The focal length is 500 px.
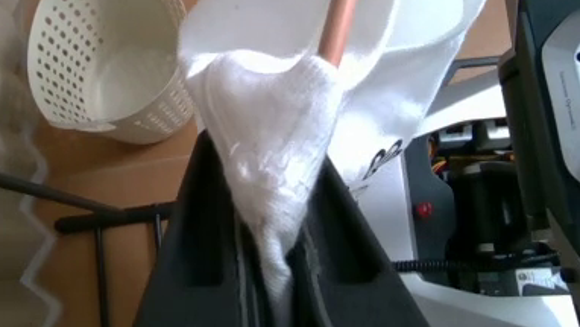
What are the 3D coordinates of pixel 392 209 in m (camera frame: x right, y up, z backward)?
(0.200, -0.091, -1.027)

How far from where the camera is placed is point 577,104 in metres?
0.37

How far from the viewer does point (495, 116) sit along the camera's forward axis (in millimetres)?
1031

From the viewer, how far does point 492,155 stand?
1114 mm

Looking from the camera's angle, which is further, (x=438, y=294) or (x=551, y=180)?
(x=438, y=294)

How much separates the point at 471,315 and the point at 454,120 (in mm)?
386

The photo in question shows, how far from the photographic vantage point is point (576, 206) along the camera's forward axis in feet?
1.20

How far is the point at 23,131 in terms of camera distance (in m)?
1.12

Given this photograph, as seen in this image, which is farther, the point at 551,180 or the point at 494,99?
the point at 494,99

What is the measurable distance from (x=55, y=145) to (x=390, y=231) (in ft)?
3.02

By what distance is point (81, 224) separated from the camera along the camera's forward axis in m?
1.24

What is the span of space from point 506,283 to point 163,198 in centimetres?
79.0

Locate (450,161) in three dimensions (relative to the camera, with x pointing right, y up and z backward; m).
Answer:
(0.340, 0.004, -1.122)

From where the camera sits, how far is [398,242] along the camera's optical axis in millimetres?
1017

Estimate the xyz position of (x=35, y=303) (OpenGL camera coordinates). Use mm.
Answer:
(-629, -348, -1145)

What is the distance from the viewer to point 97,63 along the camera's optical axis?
1.20 m

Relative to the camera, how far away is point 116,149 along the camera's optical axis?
1.29 m

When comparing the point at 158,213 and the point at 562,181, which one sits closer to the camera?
the point at 562,181

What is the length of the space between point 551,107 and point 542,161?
0.04m

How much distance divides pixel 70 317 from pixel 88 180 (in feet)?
1.17

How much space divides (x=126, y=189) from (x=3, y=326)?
1.425 feet
